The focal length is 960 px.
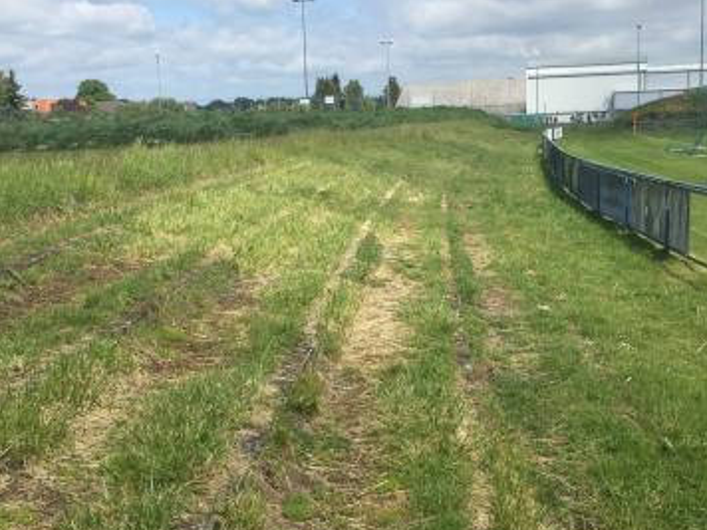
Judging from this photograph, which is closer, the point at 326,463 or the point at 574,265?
the point at 326,463

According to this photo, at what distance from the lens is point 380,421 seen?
6.76m

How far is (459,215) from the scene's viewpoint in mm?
20439

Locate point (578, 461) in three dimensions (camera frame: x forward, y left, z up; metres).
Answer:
(5.91, -1.38, -1.21)

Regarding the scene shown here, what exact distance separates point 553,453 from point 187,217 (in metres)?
10.2

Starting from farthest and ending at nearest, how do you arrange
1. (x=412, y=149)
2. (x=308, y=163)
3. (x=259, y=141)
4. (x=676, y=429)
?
(x=412, y=149), (x=259, y=141), (x=308, y=163), (x=676, y=429)

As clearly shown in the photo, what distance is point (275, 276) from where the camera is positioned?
12.0 m

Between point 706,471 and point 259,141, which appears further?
point 259,141

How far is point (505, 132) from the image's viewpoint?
2796 inches

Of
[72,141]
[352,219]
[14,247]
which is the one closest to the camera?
[14,247]

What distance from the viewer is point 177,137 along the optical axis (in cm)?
5477

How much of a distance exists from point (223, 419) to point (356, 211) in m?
13.8

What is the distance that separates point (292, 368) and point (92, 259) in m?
5.12

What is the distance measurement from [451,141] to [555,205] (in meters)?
28.8

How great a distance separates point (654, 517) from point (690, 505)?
0.26 metres

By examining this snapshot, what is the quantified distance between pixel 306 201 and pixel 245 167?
22.3ft

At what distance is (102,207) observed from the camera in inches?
659

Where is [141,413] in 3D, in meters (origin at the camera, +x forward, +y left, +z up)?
(6.23, 1.38, -0.97)

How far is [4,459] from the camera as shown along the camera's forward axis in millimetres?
5231

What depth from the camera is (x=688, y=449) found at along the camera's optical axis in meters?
5.99

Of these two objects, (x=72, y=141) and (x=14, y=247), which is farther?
(x=72, y=141)

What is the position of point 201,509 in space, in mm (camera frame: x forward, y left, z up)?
(4850, 770, -1237)

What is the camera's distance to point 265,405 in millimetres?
6648
